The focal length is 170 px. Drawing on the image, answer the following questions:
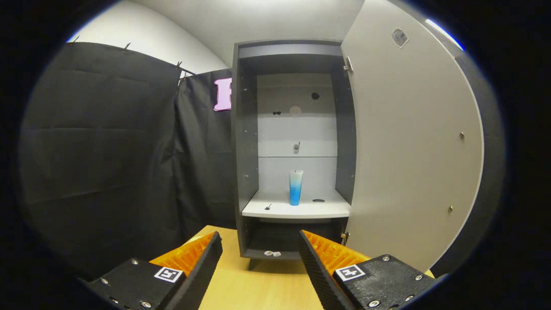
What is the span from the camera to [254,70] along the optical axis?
0.608 meters

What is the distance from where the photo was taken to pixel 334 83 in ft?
2.060

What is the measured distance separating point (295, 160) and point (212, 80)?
986 mm

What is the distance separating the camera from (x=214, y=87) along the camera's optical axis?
1.100m

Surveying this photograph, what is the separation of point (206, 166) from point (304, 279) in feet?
2.997

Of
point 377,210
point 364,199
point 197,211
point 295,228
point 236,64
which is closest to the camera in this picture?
point 377,210

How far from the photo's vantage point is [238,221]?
1.484ft

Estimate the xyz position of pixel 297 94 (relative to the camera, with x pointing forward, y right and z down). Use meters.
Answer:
(0.694, 0.103, -0.307)

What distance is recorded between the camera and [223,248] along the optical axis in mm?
657

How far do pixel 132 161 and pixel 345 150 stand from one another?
1.072m

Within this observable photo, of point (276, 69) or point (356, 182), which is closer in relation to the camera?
point (356, 182)

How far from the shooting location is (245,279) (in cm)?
44.6

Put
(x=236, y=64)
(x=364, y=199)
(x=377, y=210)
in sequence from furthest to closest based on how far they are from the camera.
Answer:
(x=236, y=64) > (x=364, y=199) > (x=377, y=210)

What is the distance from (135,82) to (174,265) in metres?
1.217

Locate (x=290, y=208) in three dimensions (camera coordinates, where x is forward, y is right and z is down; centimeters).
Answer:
(49.3, 4.8, 19.0)

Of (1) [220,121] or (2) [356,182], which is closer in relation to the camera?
(2) [356,182]

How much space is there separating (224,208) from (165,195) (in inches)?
15.85

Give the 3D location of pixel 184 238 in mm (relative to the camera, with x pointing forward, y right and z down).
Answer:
(905, -636, 668)

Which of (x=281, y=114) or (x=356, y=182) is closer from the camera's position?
(x=356, y=182)

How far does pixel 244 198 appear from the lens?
0.502 metres

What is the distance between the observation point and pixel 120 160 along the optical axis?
0.613 m

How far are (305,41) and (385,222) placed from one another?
2.072 ft

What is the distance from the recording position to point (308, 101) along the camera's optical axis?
0.691m
